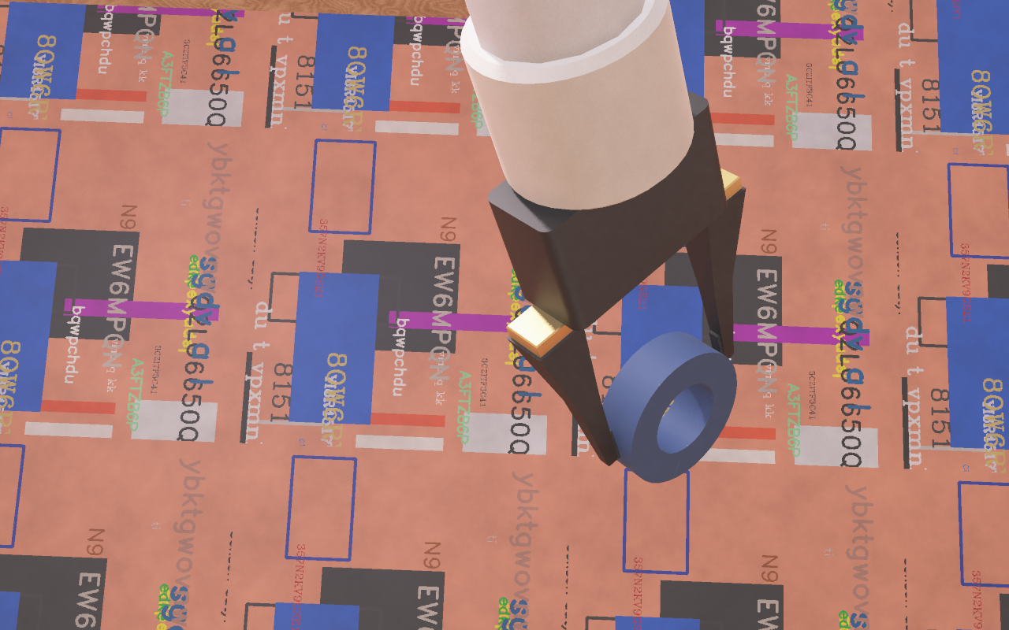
> how far is it the surface at [456, 377] to the surface at [634, 578]
0.29 m
> which is deeper the surface at [456, 377] or the surface at [561, 284]
the surface at [456, 377]
> How far would I have to move to get from the surface at [977, 424] to the surface at [506, 154] in a straight line?
1.13 m
> Could you estimate how far the surface at [977, 424] is from the camera?
1.37 m
> Of the surface at [506, 154] and the surface at [634, 578], which sits deeper in the scene?
the surface at [634, 578]
